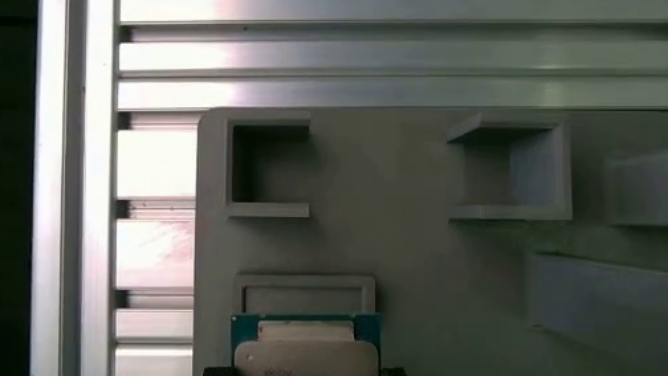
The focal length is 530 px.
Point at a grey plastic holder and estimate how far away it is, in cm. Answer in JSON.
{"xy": [517, 164], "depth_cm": 21.8}
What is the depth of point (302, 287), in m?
0.214
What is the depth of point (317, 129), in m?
0.230
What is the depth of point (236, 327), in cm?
15.6
